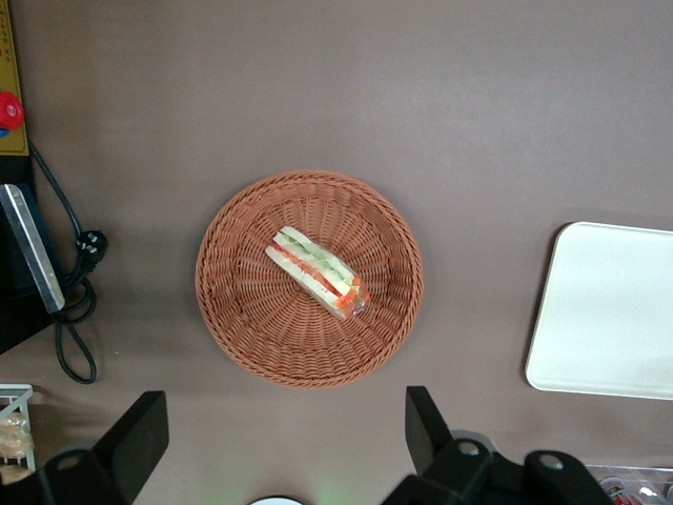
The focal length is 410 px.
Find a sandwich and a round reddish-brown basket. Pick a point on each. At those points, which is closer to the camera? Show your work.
Sandwich: pixel (315, 271), depth ≈ 47.8 cm
Round reddish-brown basket: pixel (226, 316), depth ≈ 55.4 cm
Depths: 47.8 < 55.4
Closer: sandwich
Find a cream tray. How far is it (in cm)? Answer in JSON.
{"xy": [610, 316], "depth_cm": 61.5}
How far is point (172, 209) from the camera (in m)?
0.55
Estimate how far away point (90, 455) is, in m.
0.10
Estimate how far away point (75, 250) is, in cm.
56.1
